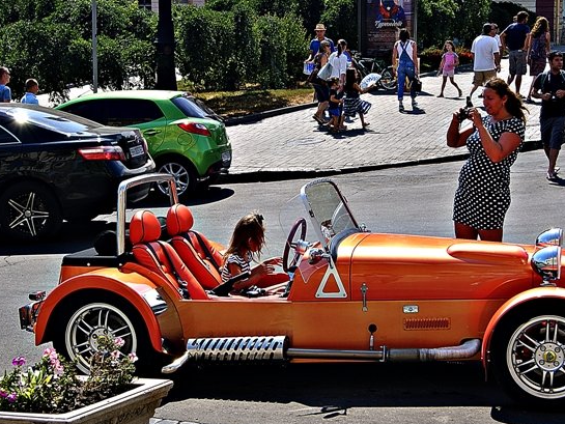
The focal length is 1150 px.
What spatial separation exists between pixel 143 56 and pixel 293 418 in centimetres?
1956

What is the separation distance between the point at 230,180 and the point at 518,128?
32.4 feet

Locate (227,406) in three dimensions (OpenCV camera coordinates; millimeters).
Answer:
(-340, 1205, 7057)

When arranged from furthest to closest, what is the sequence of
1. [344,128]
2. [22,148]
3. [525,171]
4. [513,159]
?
[344,128], [525,171], [22,148], [513,159]

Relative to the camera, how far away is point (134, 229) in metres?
7.70

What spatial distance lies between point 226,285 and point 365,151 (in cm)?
1216

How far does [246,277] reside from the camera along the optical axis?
777 centimetres

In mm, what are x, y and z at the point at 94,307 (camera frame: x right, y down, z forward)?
(-1219, 620, 7453)

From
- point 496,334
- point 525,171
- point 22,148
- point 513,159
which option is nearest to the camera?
point 496,334

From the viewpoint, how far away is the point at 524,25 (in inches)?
988

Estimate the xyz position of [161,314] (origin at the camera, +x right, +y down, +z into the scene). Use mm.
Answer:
(-786, 666, 7426)

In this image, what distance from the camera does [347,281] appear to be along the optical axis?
704 cm

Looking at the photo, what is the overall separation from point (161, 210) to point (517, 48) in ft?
41.5

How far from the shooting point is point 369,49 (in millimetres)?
30034

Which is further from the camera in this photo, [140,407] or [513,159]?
[513,159]

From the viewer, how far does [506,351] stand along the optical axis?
6635 mm

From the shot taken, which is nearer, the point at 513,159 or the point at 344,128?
the point at 513,159

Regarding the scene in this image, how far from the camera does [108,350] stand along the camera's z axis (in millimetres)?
5484

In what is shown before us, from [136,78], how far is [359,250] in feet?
65.4

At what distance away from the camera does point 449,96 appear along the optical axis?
26.2 metres

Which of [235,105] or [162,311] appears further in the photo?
[235,105]

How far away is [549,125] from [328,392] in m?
9.91

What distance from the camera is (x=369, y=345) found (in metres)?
7.03
